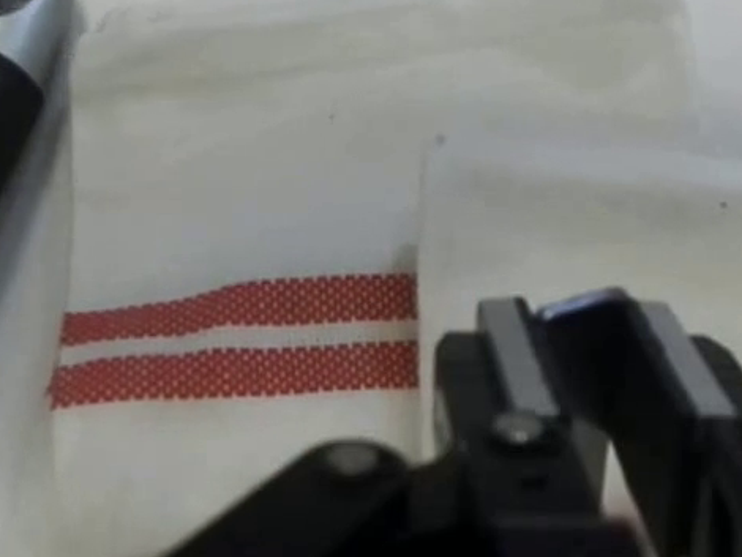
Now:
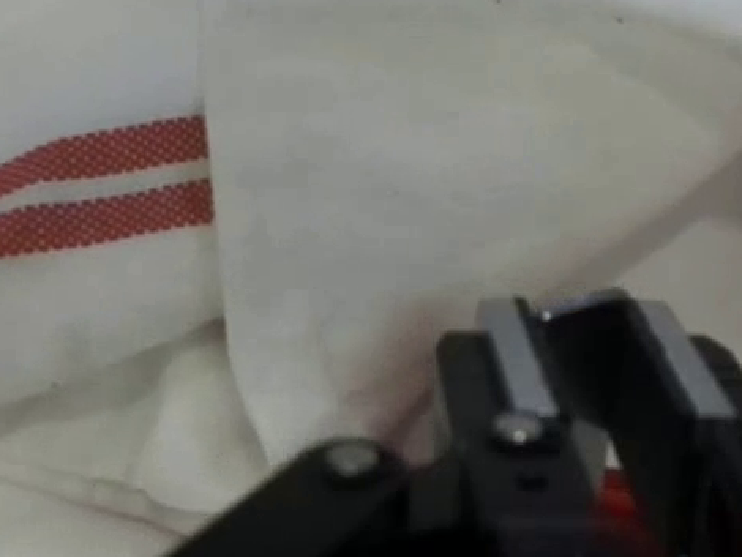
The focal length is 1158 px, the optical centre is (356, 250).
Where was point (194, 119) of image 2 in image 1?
[392, 278]
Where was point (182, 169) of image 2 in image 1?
[373, 328]
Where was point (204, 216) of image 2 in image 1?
[395, 381]
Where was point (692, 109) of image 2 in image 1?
out of view
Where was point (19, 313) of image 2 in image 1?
[196, 460]
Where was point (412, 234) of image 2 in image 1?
hidden
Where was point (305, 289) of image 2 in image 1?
hidden
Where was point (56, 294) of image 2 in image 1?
[235, 444]
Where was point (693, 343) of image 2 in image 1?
on the gripper
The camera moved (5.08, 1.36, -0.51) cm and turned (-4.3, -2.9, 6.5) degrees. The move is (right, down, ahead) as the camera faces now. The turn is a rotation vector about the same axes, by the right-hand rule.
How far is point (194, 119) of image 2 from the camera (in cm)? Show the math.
In image 1: (392, 278)
Lens distortion: small
Without the rotation = (392, 278) rotated by (4.3, 2.9, -6.5) degrees = (449, 184)
Disparity in x = 449 - 194 = 255 px
Pixels from centre = 449 - 356 = 93 px
Depth = (focal length * move right - pixels from centre * move ahead) / disparity = (1158 * 5.08 - 93 * (-0.51)) / 255 = (5882.64 - (-47.43)) / 255 = 5930.07 / 255 = 23.3 cm
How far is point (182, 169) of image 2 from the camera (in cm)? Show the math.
In image 1: (373, 328)
Lens distortion: small
Without the rotation = (373, 328) rotated by (4.3, 2.9, -6.5) degrees = (435, 235)
Disparity in x = 435 - 182 = 253 px
Pixels from centre = 435 - 356 = 79 px
Depth = (focal length * move right - pixels from centre * move ahead) / disparity = (1158 * 5.08 - 79 * (-0.51)) / 253 = (5882.64 - (-40.29)) / 253 = 5922.93 / 253 = 23.4 cm
